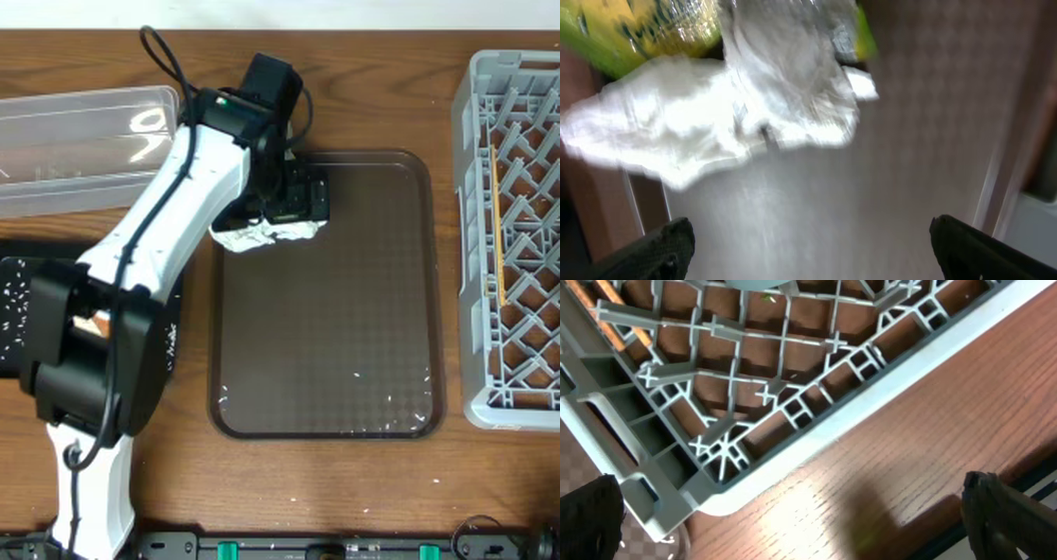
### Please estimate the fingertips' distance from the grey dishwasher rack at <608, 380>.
226 mm

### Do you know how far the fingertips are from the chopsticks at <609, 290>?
268 mm

